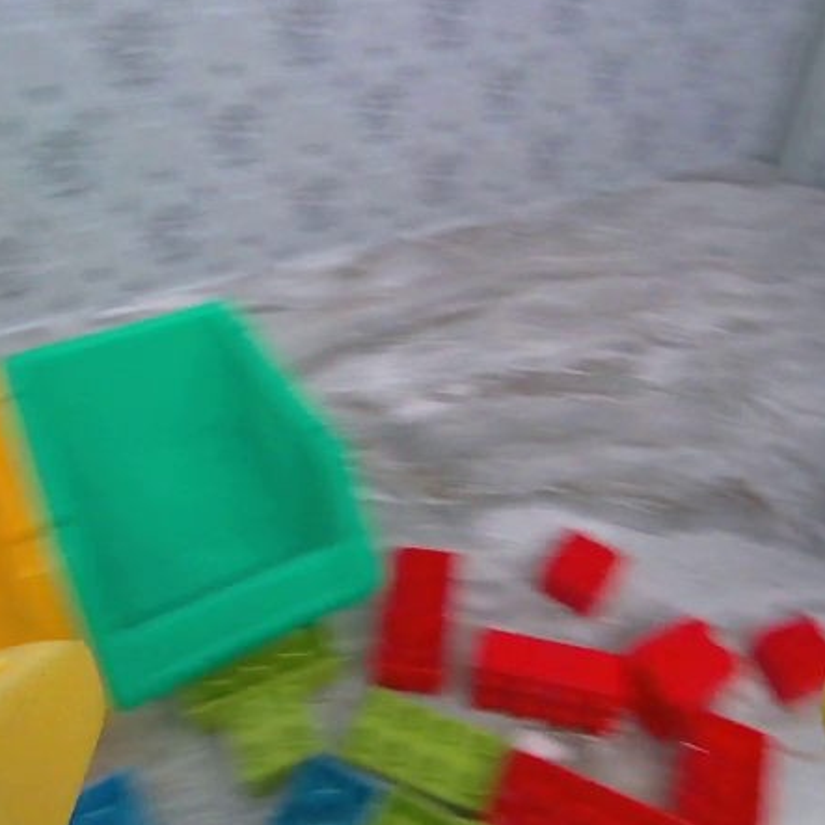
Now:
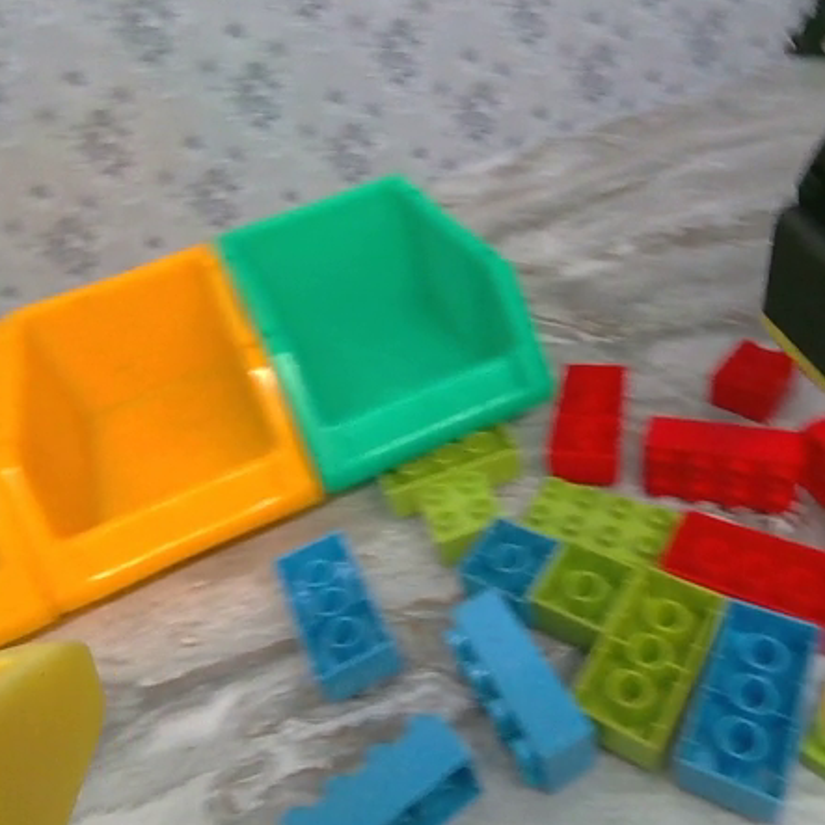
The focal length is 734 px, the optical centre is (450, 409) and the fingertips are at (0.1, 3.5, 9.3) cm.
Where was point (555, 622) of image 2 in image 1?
out of view
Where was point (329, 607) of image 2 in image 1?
out of view
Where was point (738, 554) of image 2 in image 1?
[563, 805]
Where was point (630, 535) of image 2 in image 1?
[457, 771]
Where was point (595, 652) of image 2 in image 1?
out of view
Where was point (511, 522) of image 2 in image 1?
[330, 757]
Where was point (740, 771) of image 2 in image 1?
out of view
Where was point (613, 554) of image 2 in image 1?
[439, 798]
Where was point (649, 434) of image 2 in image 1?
[479, 648]
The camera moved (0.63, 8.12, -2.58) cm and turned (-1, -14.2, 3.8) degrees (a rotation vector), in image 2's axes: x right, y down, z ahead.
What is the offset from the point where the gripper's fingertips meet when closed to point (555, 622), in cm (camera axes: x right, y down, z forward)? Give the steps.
In image 1: out of view, so can't triangulate
Estimated depth: about 27.6 cm
Right of the camera = (x - centre x) * depth / focal length = (555 - 450) * 27.6 / 734 = 3.9 cm
Down from the camera = (y - centre y) * depth / focal length = (622 - 409) * 27.6 / 734 = 8.0 cm
From the fingertips = (right, down, depth) - fingertips = (3.9, 8.0, 27.6) - (0.1, 3.5, 9.3) = (3.8, 4.5, 18.3) cm
Between the fingers? no
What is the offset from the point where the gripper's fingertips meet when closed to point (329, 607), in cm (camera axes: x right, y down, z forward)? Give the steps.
In image 1: out of view, so can't triangulate
Estimated depth: about 29.9 cm
Right of the camera = (x - centre x) * depth / focal length = (329 - 450) * 29.9 / 734 = -4.9 cm
Down from the camera = (y - centre y) * depth / focal length = (607 - 409) * 29.9 / 734 = 8.1 cm
From the fingertips = (right, down, depth) - fingertips = (-4.9, 8.1, 29.9) - (0.1, 3.5, 9.3) = (-5.0, 4.6, 20.6) cm
Between the fingers? no
